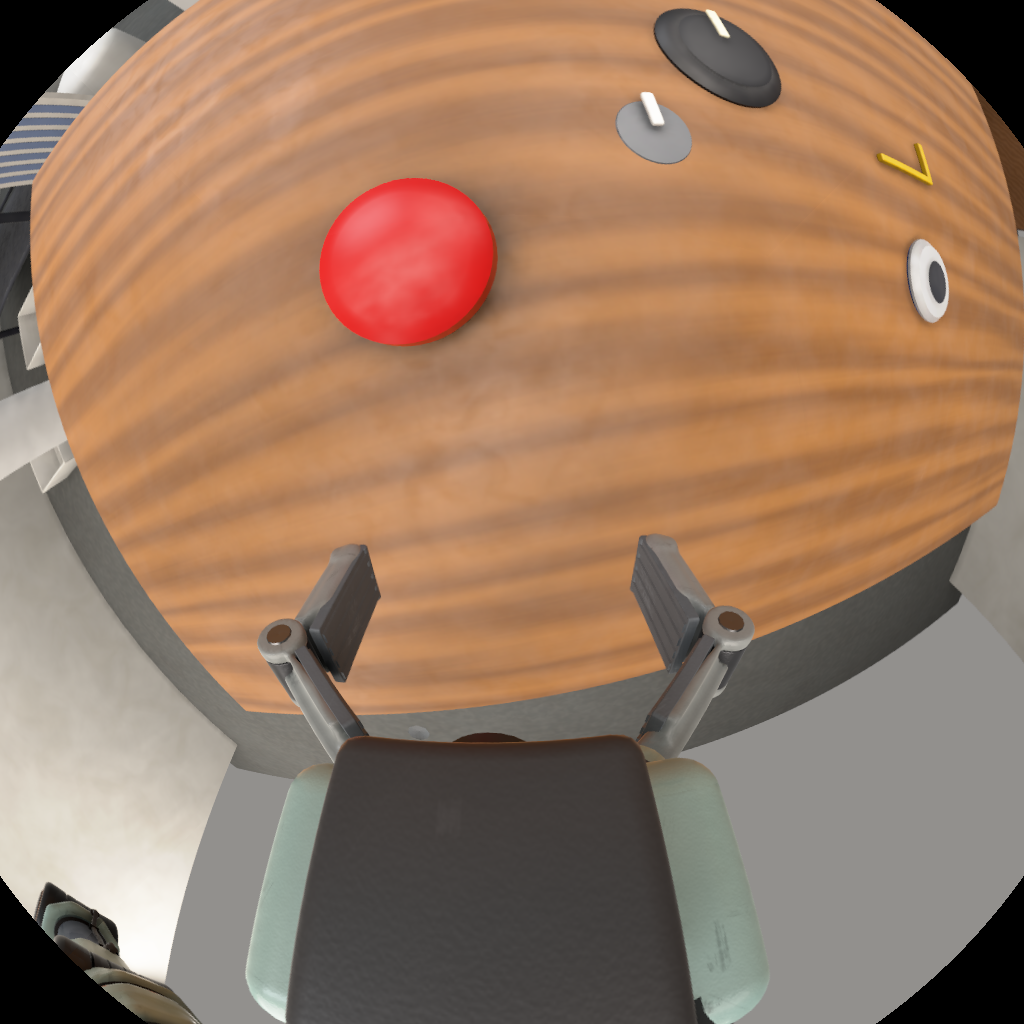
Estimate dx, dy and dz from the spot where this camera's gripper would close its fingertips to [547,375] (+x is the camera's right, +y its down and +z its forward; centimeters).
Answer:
(2.3, -9.8, 7.3)

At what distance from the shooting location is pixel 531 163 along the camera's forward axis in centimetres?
14.6

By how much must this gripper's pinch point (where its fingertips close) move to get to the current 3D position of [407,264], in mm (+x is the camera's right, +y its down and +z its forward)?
(-47, -139, 15)

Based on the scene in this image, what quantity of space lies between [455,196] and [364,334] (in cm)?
8.5

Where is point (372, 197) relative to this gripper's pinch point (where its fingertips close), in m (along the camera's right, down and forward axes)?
(-0.066, -0.175, -0.002)

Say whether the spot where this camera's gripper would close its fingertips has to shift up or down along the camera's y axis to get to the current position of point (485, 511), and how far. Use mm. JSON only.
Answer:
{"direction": "up", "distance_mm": 20}

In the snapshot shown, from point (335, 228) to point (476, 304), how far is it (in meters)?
0.088

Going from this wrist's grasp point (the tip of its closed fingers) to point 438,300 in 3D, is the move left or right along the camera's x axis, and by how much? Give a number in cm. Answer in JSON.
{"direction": "left", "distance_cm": 3.2}

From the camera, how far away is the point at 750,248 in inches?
6.45

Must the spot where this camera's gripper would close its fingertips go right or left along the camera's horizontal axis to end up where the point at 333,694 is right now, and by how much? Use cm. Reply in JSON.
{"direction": "left", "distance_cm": 3.7}

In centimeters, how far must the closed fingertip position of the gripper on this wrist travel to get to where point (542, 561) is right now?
13.7

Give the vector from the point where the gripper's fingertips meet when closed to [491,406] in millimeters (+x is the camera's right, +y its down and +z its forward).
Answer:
(-9, -82, 81)

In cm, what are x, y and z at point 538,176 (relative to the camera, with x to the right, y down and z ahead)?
(1.5, -18.5, 15.0)

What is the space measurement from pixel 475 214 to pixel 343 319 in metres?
0.085

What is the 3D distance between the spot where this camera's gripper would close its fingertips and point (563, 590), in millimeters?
158

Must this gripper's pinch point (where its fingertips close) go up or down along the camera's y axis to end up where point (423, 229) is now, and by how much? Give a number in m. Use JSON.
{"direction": "up", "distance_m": 0.155}

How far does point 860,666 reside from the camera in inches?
74.94

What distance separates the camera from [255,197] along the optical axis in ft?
0.457

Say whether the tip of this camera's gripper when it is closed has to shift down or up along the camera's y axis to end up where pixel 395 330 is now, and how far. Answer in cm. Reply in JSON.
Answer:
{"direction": "up", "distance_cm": 11.0}

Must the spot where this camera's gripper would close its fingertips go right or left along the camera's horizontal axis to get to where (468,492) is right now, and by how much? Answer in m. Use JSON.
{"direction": "left", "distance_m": 0.025}
